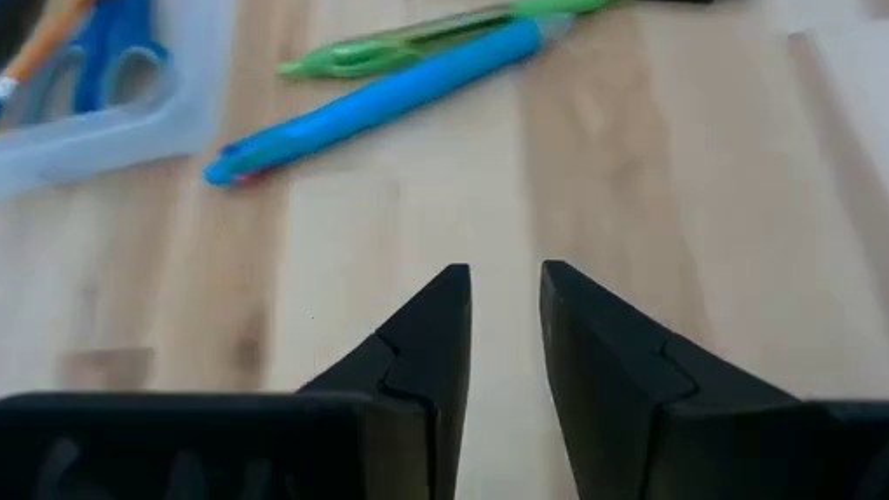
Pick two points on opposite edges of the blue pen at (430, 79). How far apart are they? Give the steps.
Real size ≈ 14.8 cm
Opposite edges: (204, 178), (572, 18)
Size in pixels = √((572 - 204)² + (178 - 18)²) = 401 px
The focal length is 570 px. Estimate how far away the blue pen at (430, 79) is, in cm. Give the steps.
Distance = focal length · real size / size in pixels = 570 · 14.8 / 401 = 21.0 cm
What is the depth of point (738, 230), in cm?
16.6
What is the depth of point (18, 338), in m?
0.21
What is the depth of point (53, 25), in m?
0.26
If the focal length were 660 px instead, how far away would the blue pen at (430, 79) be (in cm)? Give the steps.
Distance = focal length · real size / size in pixels = 660 · 14.8 / 401 = 24.4 cm
